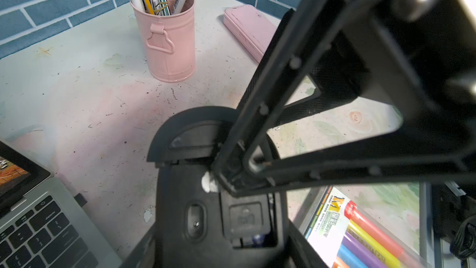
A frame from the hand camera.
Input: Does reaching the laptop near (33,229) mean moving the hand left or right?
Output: Left, as far as I can tell.
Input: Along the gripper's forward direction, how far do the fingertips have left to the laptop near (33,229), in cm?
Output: Something like 6.1 cm.
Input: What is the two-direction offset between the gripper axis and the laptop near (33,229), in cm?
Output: Shift 20.7 cm left and 10.0 cm down.
